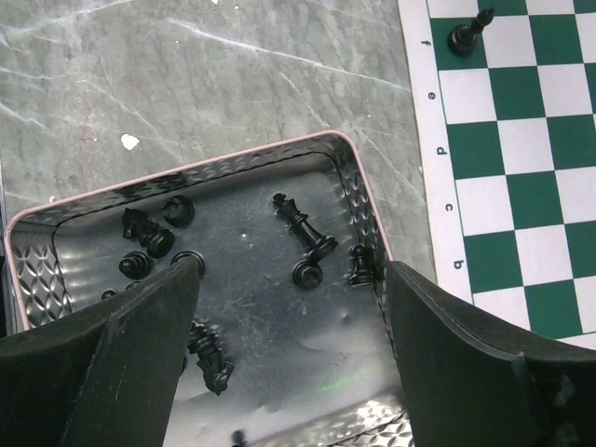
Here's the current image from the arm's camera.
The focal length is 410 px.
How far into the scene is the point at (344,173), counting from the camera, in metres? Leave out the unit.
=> 0.242
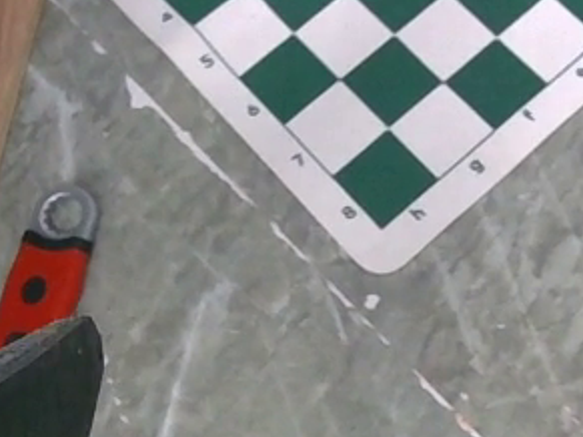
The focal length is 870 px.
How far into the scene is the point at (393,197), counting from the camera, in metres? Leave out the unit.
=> 0.418
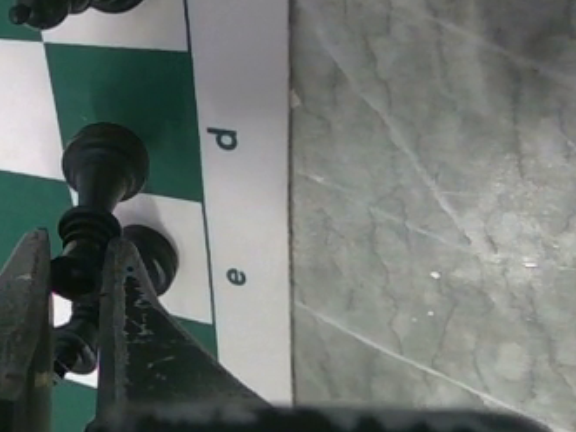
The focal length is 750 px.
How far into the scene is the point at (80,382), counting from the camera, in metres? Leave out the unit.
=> 0.127
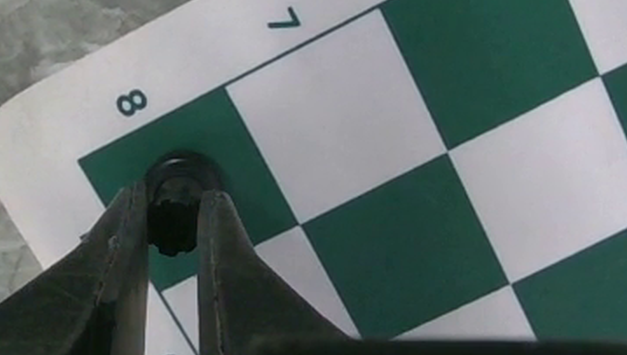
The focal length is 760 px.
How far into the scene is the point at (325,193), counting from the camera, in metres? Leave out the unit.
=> 0.177
